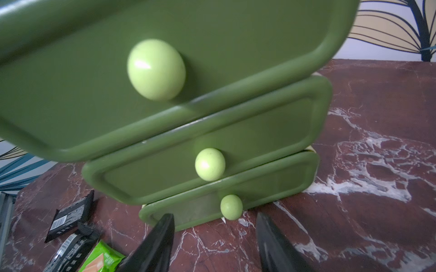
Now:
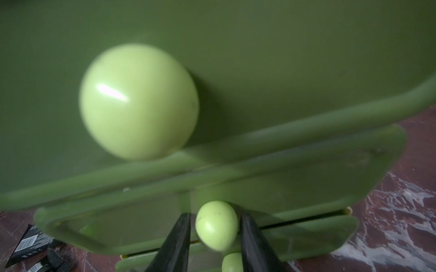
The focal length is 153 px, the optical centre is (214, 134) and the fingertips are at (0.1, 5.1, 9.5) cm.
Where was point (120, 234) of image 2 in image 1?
[142, 184]
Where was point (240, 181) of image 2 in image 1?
[222, 129]
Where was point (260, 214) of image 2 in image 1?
[242, 159]
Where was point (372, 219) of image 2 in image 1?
[340, 163]
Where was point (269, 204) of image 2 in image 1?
[247, 149]
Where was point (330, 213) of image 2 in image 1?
[295, 153]
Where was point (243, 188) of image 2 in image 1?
[226, 136]
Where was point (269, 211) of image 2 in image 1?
[249, 155]
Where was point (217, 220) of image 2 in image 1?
[207, 156]
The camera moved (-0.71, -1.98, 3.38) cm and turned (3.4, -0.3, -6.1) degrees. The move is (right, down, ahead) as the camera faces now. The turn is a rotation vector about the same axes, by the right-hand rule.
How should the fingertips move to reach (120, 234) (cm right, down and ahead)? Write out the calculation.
Same point in image 1: (142, 184)
Lens distortion: small
With the camera's turn undone = (142, 184) rotated by (-3.4, 0.3, 6.1) degrees = (136, 186)
Shift in y = 186 − 234 = -48 px
Pixels from centre = 186 − 134 = 52 px
Depth = (focal length × move down − pixels from centre × move ahead) ÷ shift = (153 × (-1.98) − 52 × 3.38) ÷ (-48) = (-302.94 − 175.76) ÷ (-48) = -478.7 ÷ (-48) = 10.0 cm
Right of the camera ≈ -6.1 cm
Down from the camera ≈ 6.1 cm
From the fingertips = (right, down, depth) − fingertips = (-6.1, 6.1, 10.0) − (0.1, 5.1, 9.5) = (-6.2, 1.0, 0.5) cm
Is that point where the fingertips would close? no
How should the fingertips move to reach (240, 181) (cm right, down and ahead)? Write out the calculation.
Same point in image 1: (222, 129)
Lens distortion: small, but non-square pixels can throw off triangulation
Depth by eye ≈ 7.8 cm
Right of the camera ≈ 1.3 cm
Down from the camera ≈ 2.2 cm
From the fingertips = (right, down, depth) − fingertips = (1.3, 2.2, 7.8) − (0.1, 5.1, 9.5) = (1.2, -2.9, -1.7) cm
Is that point where the fingertips would close? no
